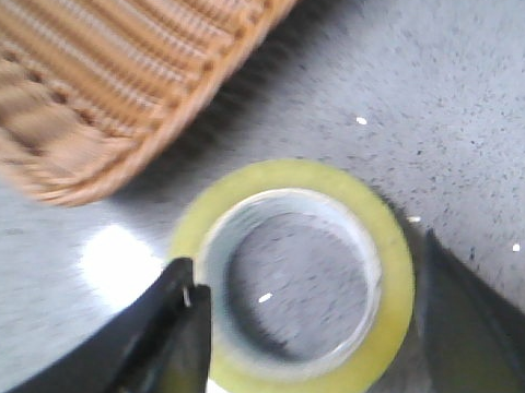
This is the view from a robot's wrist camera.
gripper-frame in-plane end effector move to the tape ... Right by 6mm / down by 100mm
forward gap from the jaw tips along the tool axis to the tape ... 76mm
